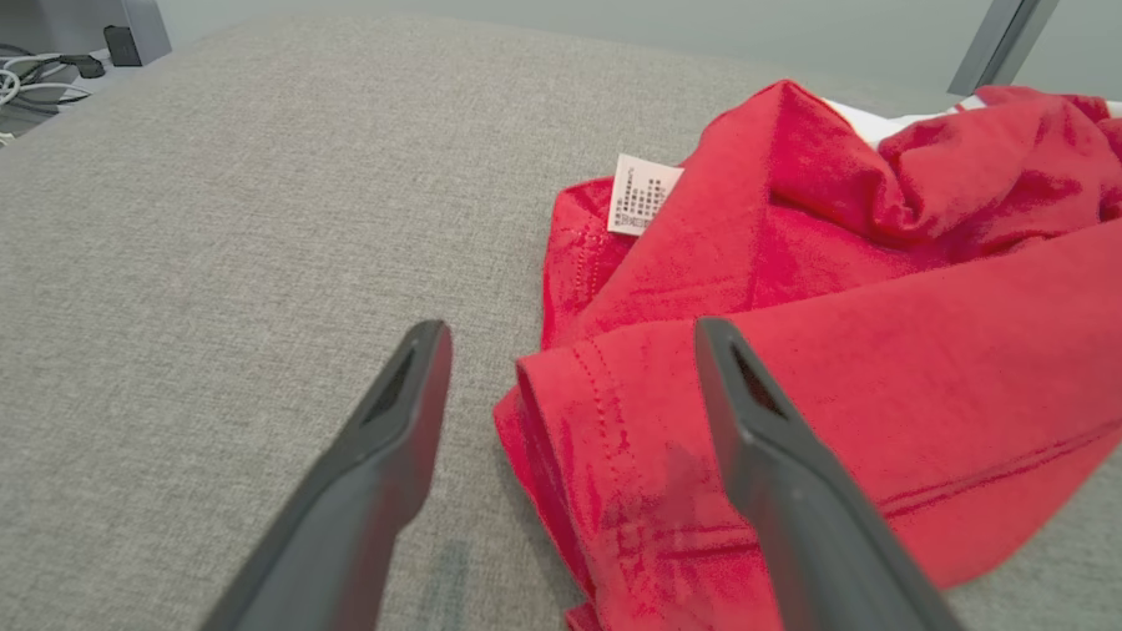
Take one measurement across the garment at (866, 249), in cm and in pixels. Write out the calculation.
Physical span ≈ 15.0 cm
Edges: (790, 83), (1007, 557)
Span in the image = √((1007 − 790)² + (557 − 83)²) = 521 px
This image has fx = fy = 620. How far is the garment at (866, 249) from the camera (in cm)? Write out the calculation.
Depth = focal length × physical span / span in the image = 620 × 15.0 / 521 = 17.9 cm
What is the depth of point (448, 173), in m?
0.25
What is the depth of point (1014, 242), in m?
0.21
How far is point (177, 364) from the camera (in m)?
0.17
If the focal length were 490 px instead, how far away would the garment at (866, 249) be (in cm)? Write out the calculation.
Depth = focal length × physical span / span in the image = 490 × 15.0 / 521 = 14.1 cm
